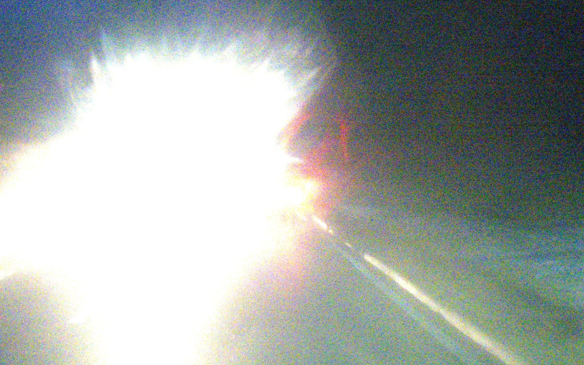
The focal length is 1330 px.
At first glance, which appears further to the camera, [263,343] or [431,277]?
[431,277]

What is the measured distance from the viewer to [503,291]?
13.3m

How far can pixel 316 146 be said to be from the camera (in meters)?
33.0

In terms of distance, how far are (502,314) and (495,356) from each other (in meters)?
1.70

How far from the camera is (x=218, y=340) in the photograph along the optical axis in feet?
35.5

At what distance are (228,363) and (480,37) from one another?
27.0 meters

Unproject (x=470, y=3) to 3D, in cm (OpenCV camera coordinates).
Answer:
(495, -494, 3711)

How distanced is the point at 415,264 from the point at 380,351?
25.5ft

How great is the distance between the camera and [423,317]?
41.5 ft

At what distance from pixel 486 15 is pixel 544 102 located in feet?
9.71

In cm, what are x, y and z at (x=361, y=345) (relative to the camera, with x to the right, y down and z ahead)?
(56, 130, 1066)

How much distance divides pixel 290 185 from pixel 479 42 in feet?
22.4

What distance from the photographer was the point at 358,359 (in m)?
10.0

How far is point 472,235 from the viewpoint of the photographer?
23155mm

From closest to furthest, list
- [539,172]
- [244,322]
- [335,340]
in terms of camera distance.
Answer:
[335,340]
[244,322]
[539,172]

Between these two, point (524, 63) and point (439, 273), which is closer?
point (439, 273)

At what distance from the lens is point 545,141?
31.0 m

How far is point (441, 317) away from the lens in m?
12.9

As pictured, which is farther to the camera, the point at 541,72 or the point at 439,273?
the point at 541,72

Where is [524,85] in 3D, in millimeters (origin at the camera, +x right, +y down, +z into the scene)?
(6293, -2591, 36080)

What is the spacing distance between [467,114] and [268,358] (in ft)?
112

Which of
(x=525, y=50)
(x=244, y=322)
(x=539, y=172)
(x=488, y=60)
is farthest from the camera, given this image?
(x=488, y=60)

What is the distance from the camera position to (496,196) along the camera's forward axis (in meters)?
41.7
